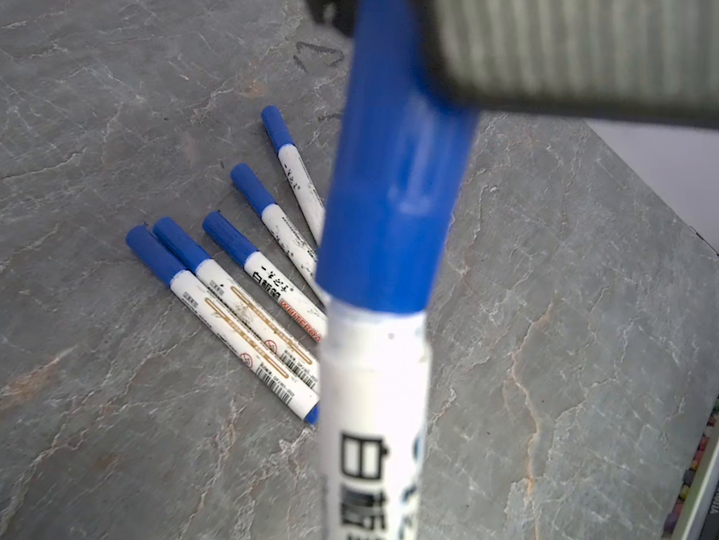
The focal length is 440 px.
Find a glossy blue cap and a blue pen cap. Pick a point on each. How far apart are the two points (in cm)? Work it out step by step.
Glossy blue cap: at (218, 226), depth: about 25.8 cm
Blue pen cap: at (140, 240), depth: about 23.8 cm
Difference in the image plane: about 3.8 cm
Depth difference = 25.8 - 23.8 = 2.0 cm
Straight-line distance = sqrt(difference in the image plane^2 + depth difference^2) = sqrt(3.8^2 + 2.0^2) = 4.3 cm
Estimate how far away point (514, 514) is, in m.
0.256
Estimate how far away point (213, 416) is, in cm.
22.5
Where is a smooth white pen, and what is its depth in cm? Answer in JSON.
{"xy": [288, 297], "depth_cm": 25.3}
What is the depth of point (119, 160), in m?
0.267
